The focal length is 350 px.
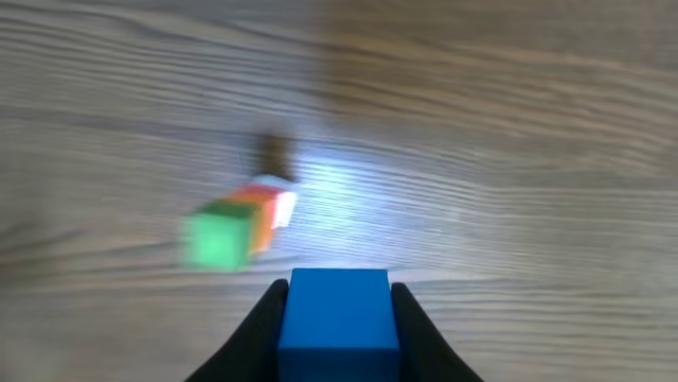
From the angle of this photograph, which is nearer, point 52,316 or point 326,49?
point 326,49

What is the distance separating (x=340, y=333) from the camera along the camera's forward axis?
71 mm

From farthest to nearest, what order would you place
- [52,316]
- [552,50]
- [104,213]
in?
[52,316] > [104,213] > [552,50]

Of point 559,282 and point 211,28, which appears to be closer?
point 211,28

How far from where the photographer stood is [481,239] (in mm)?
261

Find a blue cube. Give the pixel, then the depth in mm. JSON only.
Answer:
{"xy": [338, 319], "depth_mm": 74}

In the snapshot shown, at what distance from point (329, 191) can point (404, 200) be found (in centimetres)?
5.5

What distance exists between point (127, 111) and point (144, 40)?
0.051 metres

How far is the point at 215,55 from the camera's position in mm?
235

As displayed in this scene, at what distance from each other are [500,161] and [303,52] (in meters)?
0.157

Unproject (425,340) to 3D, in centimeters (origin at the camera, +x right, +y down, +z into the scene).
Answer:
(1.7, 2.8, 6.7)

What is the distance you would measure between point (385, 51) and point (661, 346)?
321 millimetres

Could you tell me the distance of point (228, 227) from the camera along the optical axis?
161mm

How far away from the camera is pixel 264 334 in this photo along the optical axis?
0.068 m

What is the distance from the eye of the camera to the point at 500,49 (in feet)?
0.746

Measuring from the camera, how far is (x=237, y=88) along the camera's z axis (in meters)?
0.240

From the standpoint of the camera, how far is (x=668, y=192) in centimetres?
24.8

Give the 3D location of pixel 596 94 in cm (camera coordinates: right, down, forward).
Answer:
(17.5, -6.7, 23.2)
